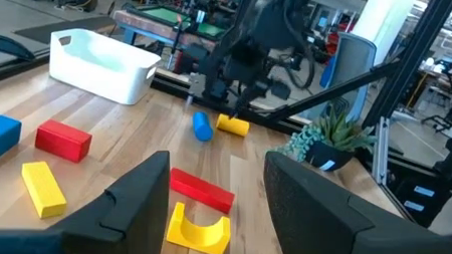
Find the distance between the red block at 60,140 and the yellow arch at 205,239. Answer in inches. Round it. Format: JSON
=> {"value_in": 8}
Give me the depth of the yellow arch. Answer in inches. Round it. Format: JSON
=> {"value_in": 14}
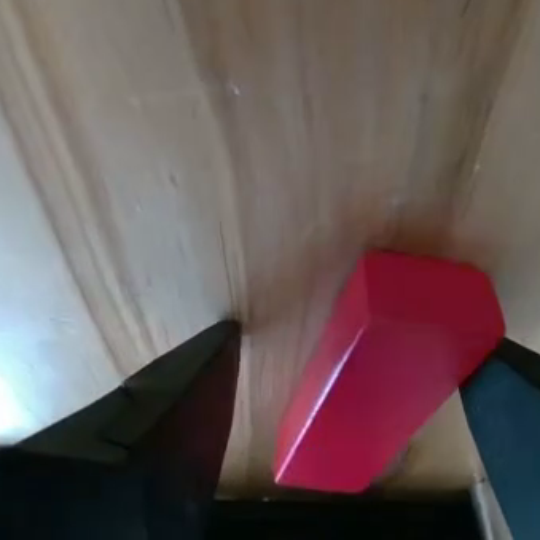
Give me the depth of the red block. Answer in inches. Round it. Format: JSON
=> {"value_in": 3}
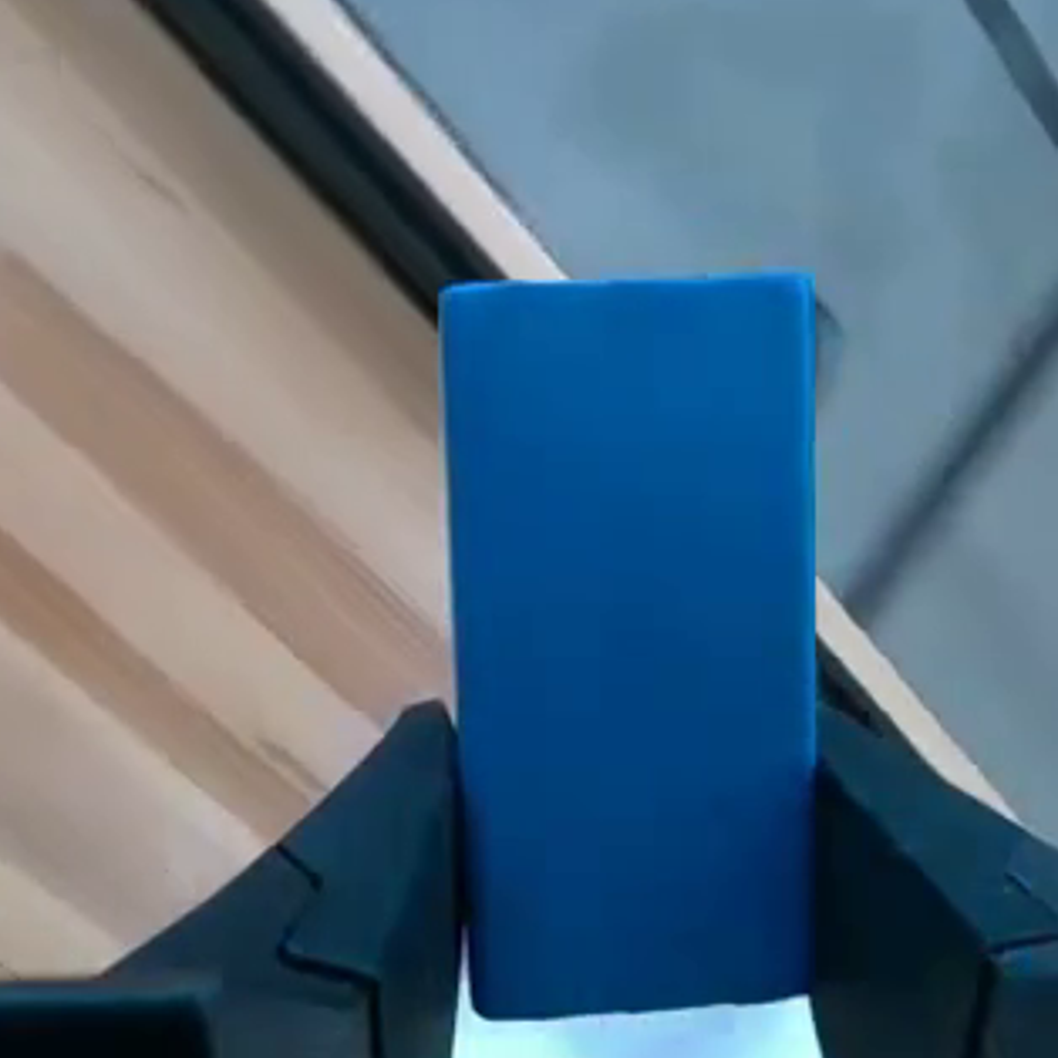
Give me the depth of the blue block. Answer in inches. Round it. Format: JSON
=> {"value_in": 3}
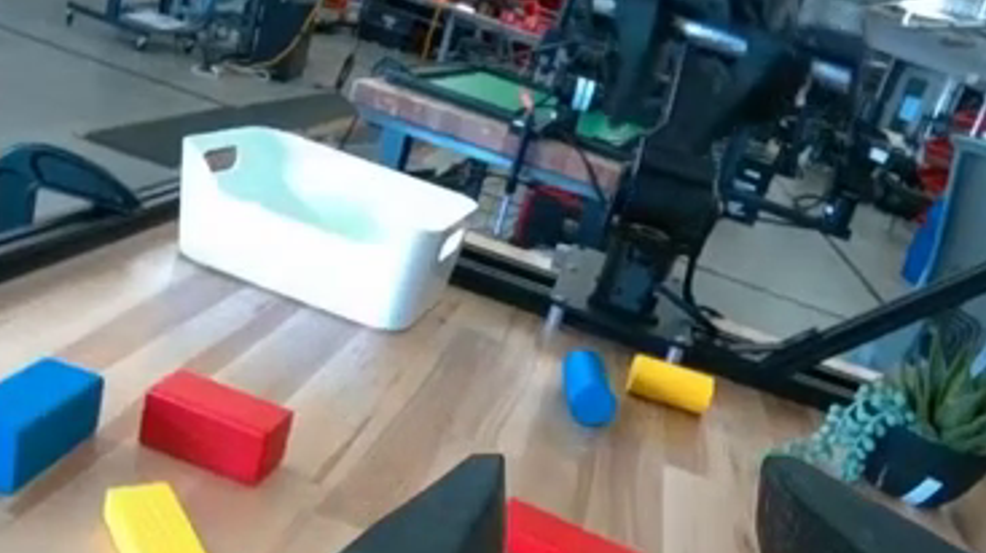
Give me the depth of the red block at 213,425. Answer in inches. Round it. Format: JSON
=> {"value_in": 16}
